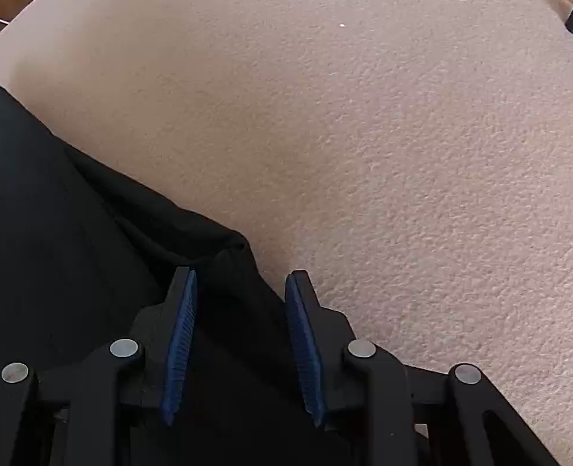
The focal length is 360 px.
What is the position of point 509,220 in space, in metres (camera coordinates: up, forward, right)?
(0.002, 0.123, 0.087)

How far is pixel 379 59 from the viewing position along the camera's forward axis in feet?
0.51

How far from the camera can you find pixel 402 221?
129mm

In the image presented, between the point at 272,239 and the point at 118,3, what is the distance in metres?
0.23

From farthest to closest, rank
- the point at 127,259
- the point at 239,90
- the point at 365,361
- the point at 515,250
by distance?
the point at 239,90, the point at 127,259, the point at 515,250, the point at 365,361

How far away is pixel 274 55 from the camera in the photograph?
0.16m

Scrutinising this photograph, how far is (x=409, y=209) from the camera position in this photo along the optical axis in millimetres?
130

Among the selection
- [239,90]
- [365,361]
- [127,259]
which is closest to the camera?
[365,361]

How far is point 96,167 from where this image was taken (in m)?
0.16

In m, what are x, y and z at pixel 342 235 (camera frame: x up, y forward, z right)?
(-0.001, 0.131, 0.020)

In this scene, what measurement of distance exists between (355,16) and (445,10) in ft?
0.18

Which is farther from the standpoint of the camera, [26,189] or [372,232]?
[26,189]

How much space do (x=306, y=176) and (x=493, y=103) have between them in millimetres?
94

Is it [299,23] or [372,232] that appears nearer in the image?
[372,232]

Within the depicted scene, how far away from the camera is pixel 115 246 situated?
14.2 cm

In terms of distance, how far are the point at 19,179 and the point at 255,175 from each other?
142 millimetres

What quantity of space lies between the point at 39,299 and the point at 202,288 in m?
0.09

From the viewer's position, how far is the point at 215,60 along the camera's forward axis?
169 mm

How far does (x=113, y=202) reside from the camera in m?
0.15

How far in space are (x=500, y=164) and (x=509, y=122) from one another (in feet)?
0.08

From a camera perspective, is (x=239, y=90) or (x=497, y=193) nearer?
(x=497, y=193)

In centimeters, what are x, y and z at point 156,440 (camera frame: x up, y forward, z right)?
(-8.0, 11.4, -4.5)

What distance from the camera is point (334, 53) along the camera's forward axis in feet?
0.52
